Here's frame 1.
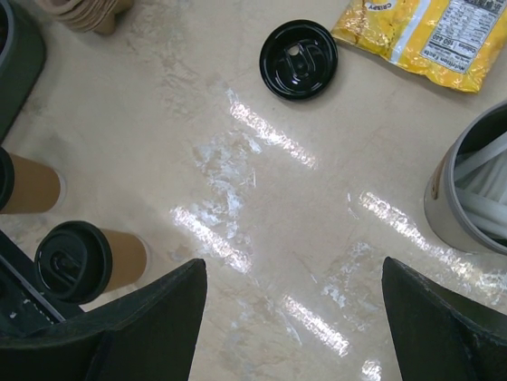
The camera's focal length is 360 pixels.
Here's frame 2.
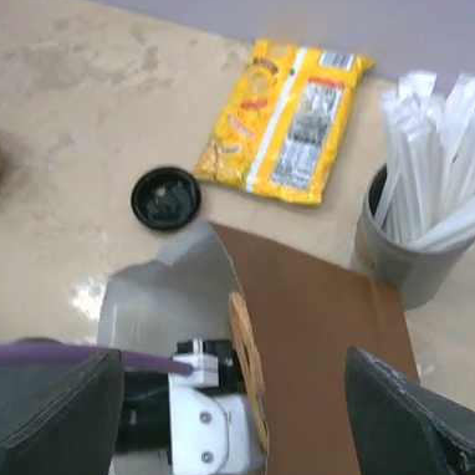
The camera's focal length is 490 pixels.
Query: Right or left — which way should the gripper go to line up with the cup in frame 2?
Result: right
